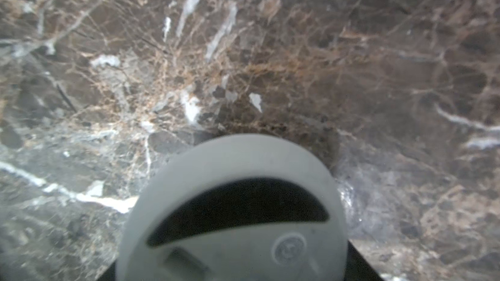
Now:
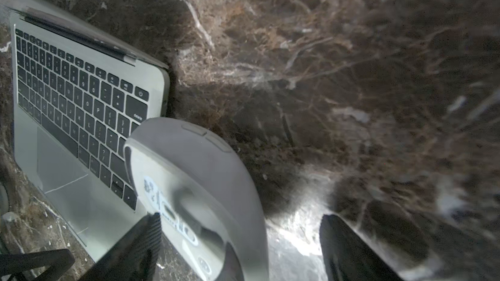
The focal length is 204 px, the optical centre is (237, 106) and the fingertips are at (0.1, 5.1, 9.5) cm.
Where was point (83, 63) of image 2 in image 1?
out of view
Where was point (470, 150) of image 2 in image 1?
[188, 62]
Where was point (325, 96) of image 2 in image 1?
[81, 51]
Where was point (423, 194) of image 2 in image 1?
[176, 113]
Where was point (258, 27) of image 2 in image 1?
out of view
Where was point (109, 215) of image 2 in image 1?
out of view
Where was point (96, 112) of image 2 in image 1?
out of view
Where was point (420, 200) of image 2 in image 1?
[177, 119]
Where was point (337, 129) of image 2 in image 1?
[102, 80]
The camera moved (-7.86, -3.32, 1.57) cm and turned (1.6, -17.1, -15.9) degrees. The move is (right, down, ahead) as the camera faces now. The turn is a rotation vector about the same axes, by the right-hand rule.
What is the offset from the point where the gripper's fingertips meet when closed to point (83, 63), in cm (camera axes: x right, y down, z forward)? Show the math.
In image 1: out of view, so can't triangulate
Depth: about 19.3 cm
Right of the camera: about -14.6 cm
Down from the camera: about -3.8 cm
From the fingertips = (right, down, depth) - fingertips = (-14.6, -3.8, 19.3) - (0.1, 5.1, 9.5) = (-14.7, -8.9, 9.8) cm
Would closing now pinch that exact spot? no
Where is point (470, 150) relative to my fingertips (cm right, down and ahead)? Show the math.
In image 1: (188, 62)
Lens distortion: small
Corrected for the turn = (188, 62) rotated by (-1.6, 17.1, 15.9) degrees = (262, 65)
Disparity in x = 262 - 470 = -208 px
Pixels from centre = 262 - 237 = 25 px
Depth = (focal length * move right - pixels from centre * move ahead) / disparity = (204 * (-7.86) - 25 * 1.57) / (-208) = (-1603.44 - 39.25) / (-208) = -1642.69 / (-208) = 7.9 cm
Right of the camera = (x - centre x) * depth / focal length = (470 - 237) * 7.9 / 204 = 9.0 cm
Down from the camera = (y - centre y) * depth / focal length = (150 - 106) * 7.9 / 204 = 1.7 cm
From the fingertips = (right, down, depth) - fingertips = (9.0, 1.7, 7.9) - (0.1, 5.1, 9.5) = (8.9, -3.4, -1.6) cm
Would closing now pinch that exact spot? no
